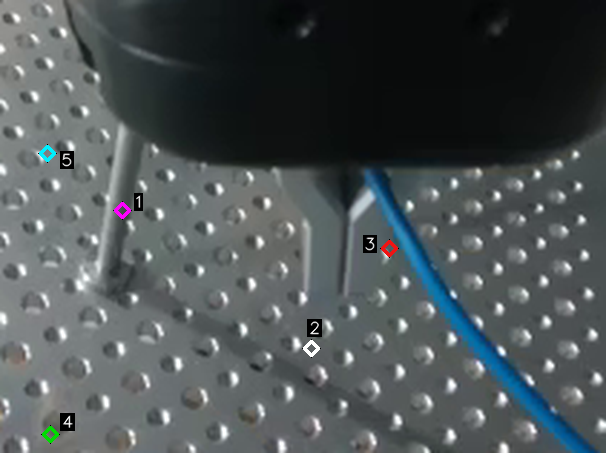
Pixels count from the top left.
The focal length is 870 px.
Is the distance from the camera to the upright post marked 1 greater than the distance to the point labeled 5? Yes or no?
No
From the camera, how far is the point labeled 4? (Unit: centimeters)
About 27.0cm.
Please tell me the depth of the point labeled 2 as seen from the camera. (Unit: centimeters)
Close to 31.4cm.
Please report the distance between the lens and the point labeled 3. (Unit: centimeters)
Estimated at 35.2cm.
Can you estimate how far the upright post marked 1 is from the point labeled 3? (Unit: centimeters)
Estimated: 12.0cm.
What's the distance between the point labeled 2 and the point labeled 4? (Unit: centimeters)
About 9.5cm apart.
